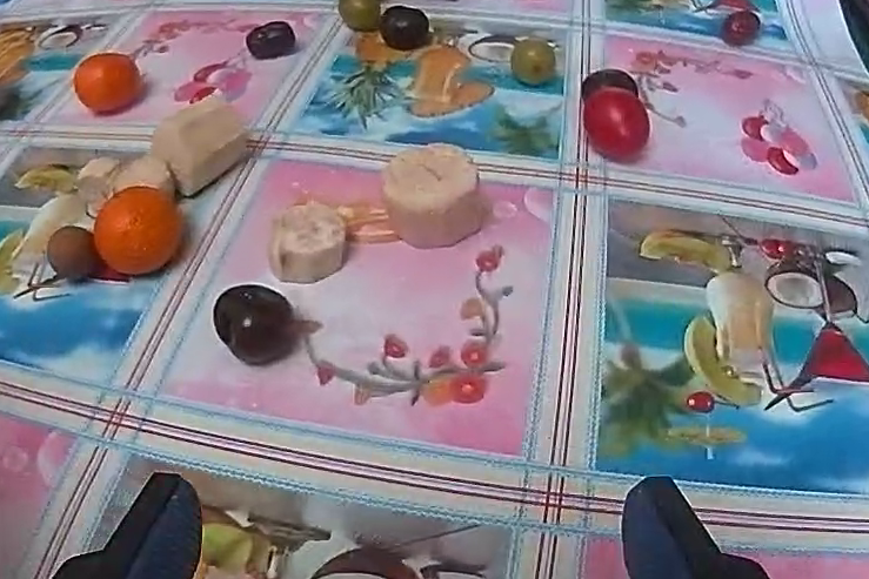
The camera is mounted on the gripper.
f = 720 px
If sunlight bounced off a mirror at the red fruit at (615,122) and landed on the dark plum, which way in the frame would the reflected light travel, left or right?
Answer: Left
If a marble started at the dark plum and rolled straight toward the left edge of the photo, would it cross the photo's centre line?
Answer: No
